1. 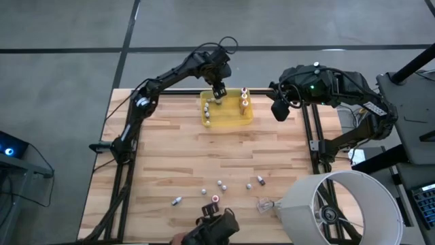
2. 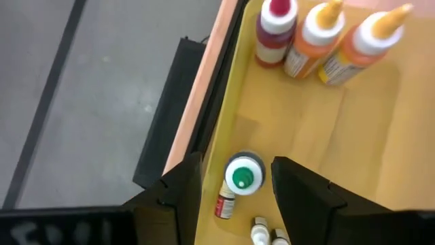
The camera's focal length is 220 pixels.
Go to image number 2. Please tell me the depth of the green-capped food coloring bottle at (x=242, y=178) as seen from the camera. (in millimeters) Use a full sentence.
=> The camera is separated from the green-capped food coloring bottle at (x=242, y=178) by 157 mm.
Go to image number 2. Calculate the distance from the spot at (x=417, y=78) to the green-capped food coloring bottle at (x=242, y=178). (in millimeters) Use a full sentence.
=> The direct distance between the spot at (x=417, y=78) and the green-capped food coloring bottle at (x=242, y=178) works out to 233 mm.
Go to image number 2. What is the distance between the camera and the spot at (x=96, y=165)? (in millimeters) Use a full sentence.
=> From the lens, the spot at (x=96, y=165) is about 1221 mm away.
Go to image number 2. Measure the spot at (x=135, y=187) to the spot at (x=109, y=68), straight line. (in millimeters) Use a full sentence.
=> The straight-line distance between the spot at (x=135, y=187) and the spot at (x=109, y=68) is 681 mm.
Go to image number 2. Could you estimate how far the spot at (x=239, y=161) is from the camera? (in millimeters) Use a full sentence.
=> Judging by eye, the spot at (x=239, y=161) is 162 mm from the camera.
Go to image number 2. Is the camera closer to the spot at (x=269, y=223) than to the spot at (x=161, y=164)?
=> yes
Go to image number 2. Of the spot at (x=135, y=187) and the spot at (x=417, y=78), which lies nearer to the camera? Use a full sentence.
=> Checking the spot at (x=135, y=187) against the spot at (x=417, y=78), the one with less depth is the spot at (x=417, y=78).
